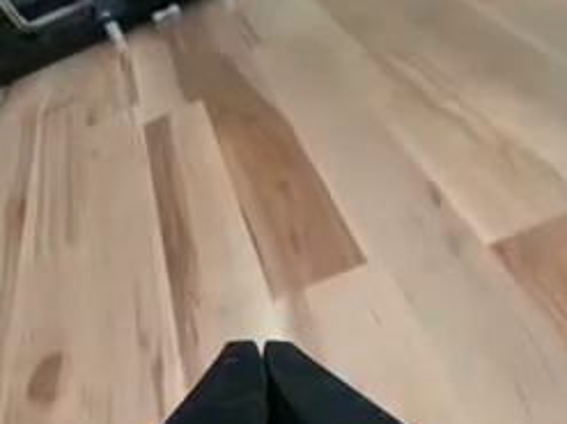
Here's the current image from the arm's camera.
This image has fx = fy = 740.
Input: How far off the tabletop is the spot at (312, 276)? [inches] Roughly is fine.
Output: 0 in
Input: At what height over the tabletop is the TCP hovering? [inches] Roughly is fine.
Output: 5 in
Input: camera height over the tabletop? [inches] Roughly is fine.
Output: 8 in
